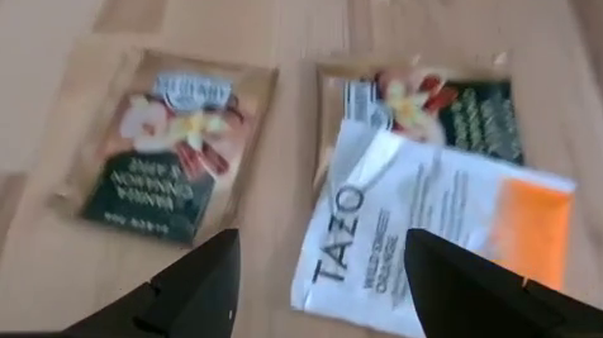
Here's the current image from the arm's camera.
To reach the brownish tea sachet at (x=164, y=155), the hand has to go left.
